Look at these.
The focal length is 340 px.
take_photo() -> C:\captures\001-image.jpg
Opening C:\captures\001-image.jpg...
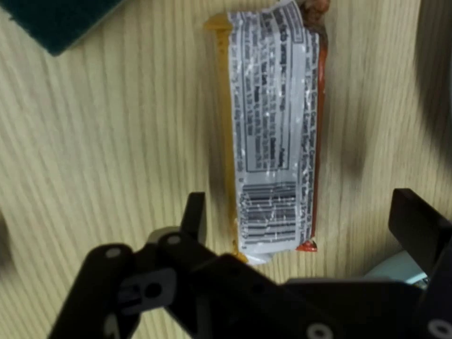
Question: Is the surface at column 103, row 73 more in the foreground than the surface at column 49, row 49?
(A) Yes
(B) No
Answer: B

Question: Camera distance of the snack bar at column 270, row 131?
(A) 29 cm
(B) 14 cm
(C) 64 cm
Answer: B

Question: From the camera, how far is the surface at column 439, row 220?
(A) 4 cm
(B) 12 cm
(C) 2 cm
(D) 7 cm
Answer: B

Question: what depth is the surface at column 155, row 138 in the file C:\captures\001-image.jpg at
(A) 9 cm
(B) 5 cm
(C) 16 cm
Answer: C

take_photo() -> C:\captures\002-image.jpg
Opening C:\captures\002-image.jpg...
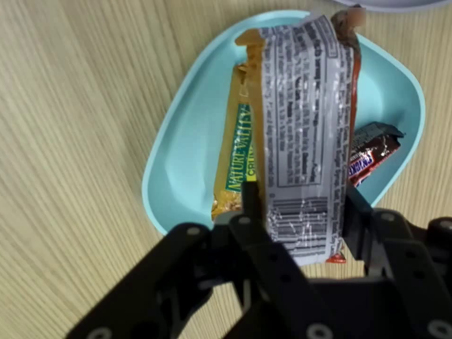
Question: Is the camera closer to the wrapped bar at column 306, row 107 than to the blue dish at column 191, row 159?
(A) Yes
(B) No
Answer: A

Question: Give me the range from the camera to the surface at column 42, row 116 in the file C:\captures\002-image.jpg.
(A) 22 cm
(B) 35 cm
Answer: A

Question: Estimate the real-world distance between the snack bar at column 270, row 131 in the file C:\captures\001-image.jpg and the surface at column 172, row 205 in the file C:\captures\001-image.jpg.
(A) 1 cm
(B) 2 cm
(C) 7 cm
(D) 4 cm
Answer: C

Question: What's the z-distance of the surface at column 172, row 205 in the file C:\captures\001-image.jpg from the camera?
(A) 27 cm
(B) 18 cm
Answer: B

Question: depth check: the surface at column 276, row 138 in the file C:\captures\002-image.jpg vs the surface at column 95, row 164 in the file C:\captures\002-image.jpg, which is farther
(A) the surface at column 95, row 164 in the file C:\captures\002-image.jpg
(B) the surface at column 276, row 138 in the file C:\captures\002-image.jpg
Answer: A

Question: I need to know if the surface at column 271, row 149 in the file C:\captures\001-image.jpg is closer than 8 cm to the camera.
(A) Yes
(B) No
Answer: B

